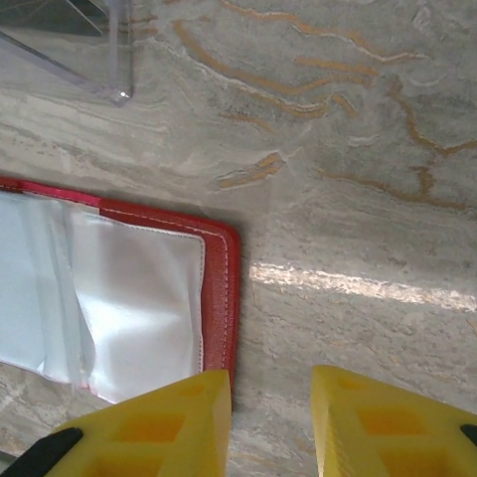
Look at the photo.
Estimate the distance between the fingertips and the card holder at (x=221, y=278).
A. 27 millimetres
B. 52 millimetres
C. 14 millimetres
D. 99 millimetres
B
